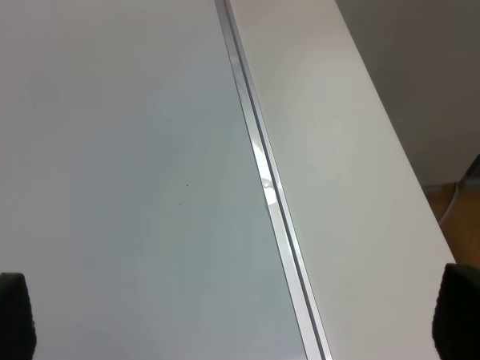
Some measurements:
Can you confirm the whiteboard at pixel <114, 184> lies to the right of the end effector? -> no
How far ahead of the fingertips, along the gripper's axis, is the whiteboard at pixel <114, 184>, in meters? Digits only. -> 0.286
